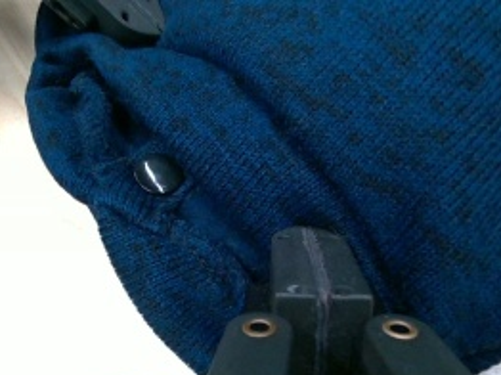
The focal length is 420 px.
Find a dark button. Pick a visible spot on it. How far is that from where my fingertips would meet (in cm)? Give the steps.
Where the fingertips would meet: at (296, 253), depth: about 11.2 cm
Dark button: at (157, 175), depth: about 9.8 cm
Ahead = object depth - fingertip depth = 9.8 - 11.2 = -1.4 cm
Right of the fingertips: about -3.4 cm
Down from the fingertips: about -1.9 cm
Total distance = sqrt(ahead^2 + right^2 + down^2) = sqrt((-1.4)^2 + (-3.4)^2 + (-1.9)^2) = 4.1 cm
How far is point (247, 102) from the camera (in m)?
0.097
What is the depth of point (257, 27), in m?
0.096
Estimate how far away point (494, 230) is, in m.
0.082
